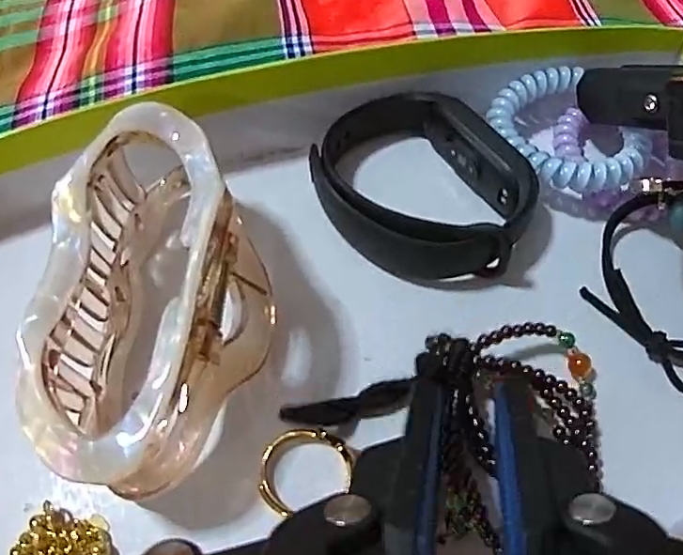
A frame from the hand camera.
Determine whether the point at column 612, row 540 is positioned at a distance of less than 12 centimeters from the camera.
A) Yes
B) No

A) Yes

What is the distance between the camera and the point at column 660, row 348?
A) 13.9 centimeters
B) 20.0 centimeters

A) 13.9 centimeters

Now find how far the point at column 421, row 277 is from the point at column 297, row 148.
A) 3.6 centimeters
B) 5.8 centimeters

B) 5.8 centimeters

Estimate the camera's range to the point at column 591, row 283.
A) 26.4 centimeters
B) 15.5 centimeters

B) 15.5 centimeters

